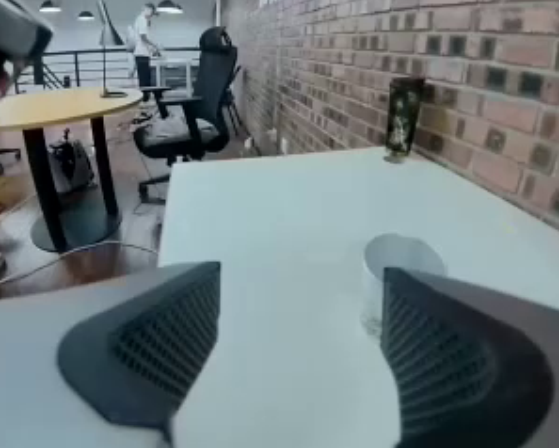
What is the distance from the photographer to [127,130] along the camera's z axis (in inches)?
125.36

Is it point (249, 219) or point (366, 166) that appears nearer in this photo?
point (249, 219)

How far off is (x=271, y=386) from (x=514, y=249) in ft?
1.26

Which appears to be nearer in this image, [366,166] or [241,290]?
[241,290]

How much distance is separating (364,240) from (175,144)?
4.624 ft

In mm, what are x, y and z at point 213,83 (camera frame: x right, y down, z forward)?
(-433, -850, 1607)

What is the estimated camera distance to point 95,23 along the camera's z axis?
12.243 feet

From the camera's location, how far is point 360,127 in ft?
3.05

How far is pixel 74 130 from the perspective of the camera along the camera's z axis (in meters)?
1.89

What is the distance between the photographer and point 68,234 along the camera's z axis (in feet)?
5.08

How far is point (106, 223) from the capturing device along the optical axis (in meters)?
1.68

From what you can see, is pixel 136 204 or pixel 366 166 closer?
pixel 366 166

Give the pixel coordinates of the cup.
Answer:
(396,262)

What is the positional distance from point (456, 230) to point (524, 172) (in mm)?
200

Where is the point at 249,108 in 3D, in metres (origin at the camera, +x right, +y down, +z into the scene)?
(-0.344, -1.219, 2.868)

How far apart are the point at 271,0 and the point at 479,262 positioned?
2.10 metres

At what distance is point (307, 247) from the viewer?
0.40 meters

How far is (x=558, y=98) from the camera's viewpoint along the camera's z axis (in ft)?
1.03
